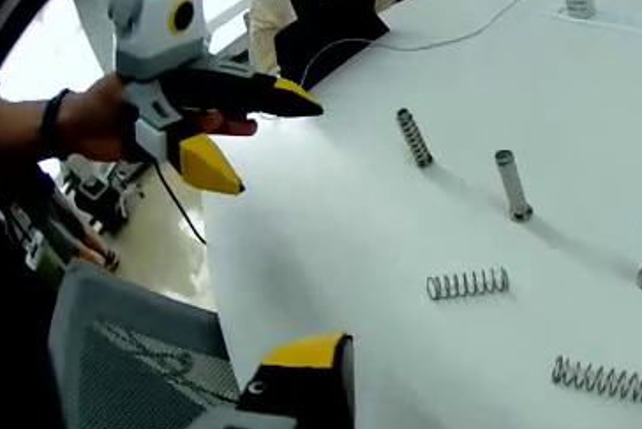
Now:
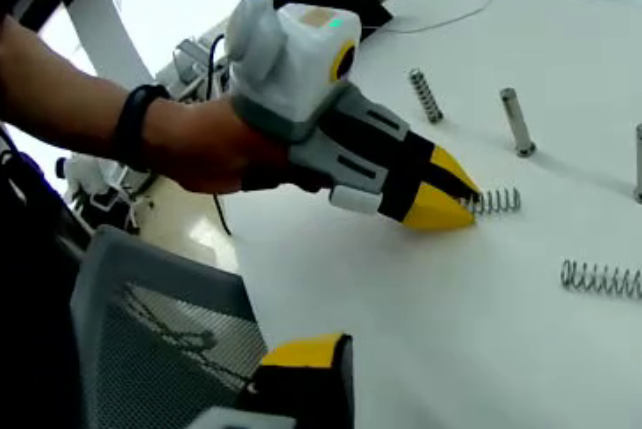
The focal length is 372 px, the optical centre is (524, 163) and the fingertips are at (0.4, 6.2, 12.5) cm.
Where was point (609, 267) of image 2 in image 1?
[604, 367]
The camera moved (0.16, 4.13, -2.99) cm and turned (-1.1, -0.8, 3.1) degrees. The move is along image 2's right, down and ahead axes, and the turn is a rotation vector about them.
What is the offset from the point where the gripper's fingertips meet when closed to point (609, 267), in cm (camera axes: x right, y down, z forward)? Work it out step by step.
In image 1: (604, 367)
Lens distortion: too large to triangulate
Estimated depth ≈ 20.9 cm
Right of the camera ≈ 5.0 cm
Down from the camera ≈ 6.1 cm
From the fingertips = (right, down, depth) - fingertips = (5.0, 6.1, 20.9) - (0.4, 6.2, 12.5) = (4.6, -0.1, 8.4) cm
Is that point where the fingertips would close? no
